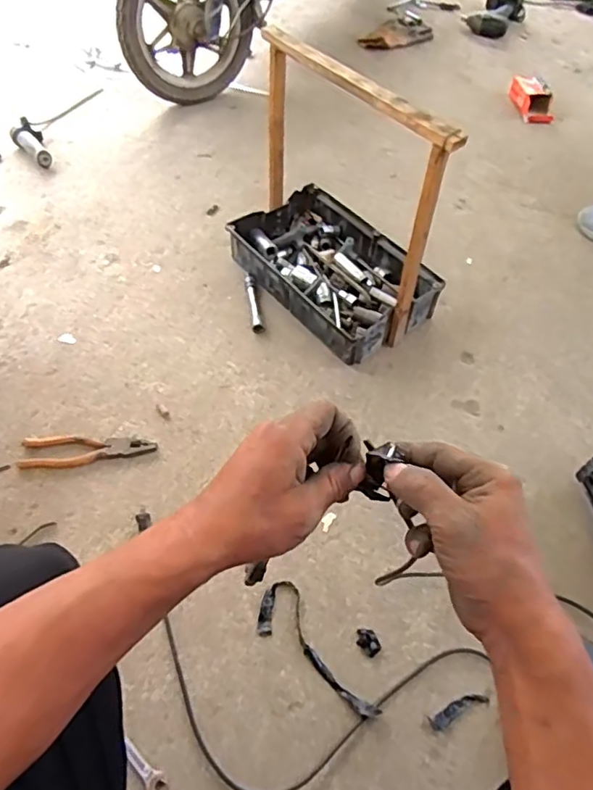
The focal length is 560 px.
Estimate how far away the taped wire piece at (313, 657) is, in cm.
67.7
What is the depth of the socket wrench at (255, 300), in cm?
98.5
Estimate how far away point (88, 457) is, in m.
0.803
